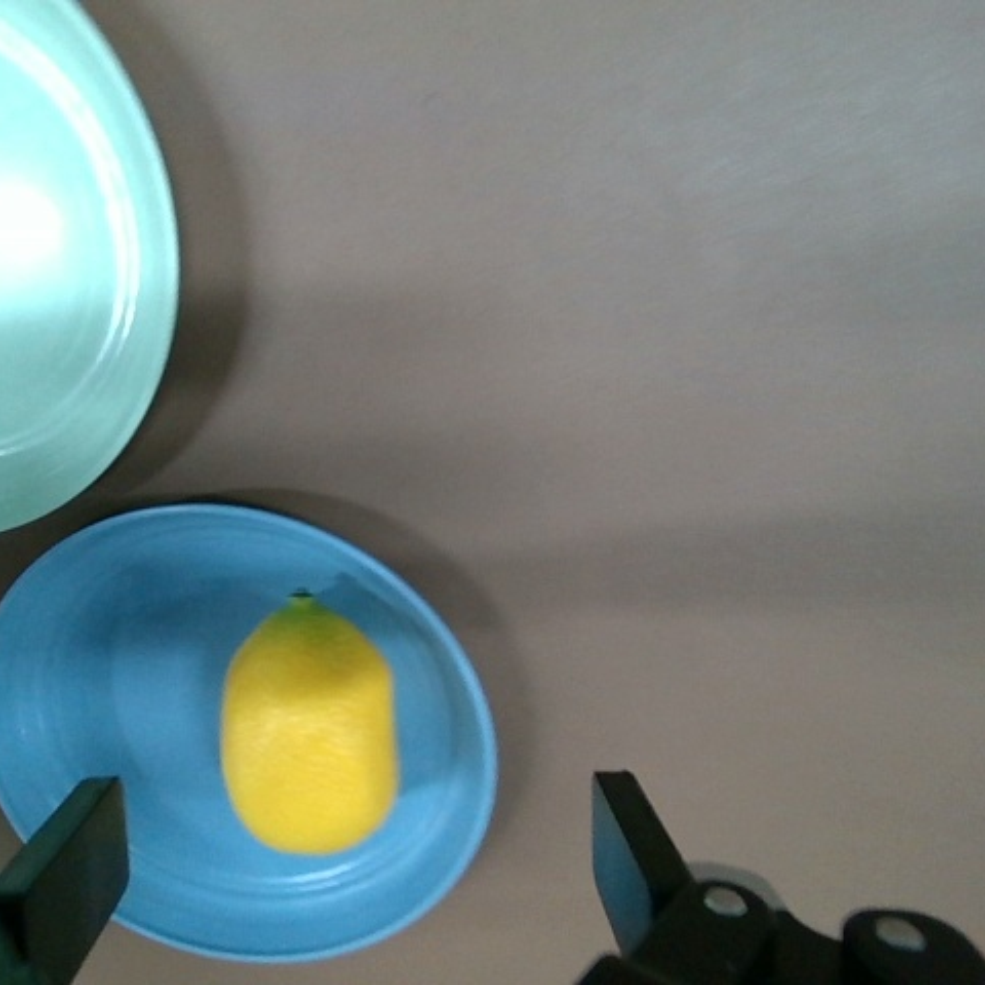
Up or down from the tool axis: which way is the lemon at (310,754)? Down
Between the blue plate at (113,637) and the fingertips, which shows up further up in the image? The blue plate at (113,637)
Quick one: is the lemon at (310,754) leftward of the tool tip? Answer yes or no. Yes
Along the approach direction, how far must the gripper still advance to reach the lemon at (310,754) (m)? 0.086 m
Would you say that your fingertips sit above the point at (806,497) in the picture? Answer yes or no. No
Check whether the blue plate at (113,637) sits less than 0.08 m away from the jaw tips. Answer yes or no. No
